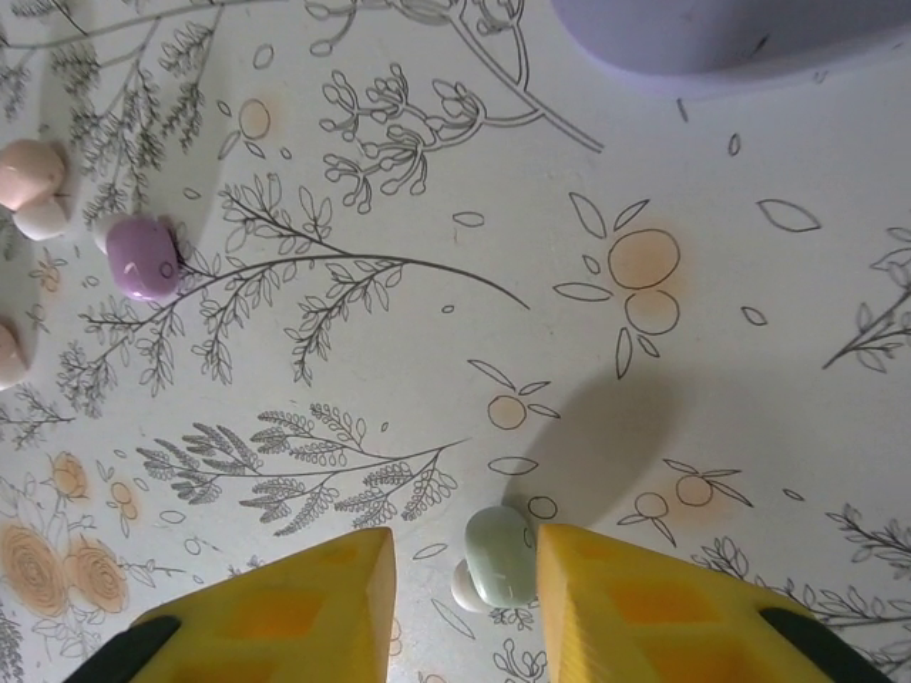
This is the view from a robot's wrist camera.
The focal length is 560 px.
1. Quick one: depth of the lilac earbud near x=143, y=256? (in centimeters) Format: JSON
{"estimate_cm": 13.8}
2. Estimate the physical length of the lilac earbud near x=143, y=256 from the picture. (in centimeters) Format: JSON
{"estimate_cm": 2.4}
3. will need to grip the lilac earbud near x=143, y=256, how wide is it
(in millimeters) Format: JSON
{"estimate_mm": 17}
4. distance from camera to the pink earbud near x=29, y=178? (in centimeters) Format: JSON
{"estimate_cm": 14.9}
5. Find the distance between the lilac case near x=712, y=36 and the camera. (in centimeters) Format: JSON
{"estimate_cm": 7.0}
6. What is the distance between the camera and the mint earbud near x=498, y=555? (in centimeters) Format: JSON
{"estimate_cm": 11.8}
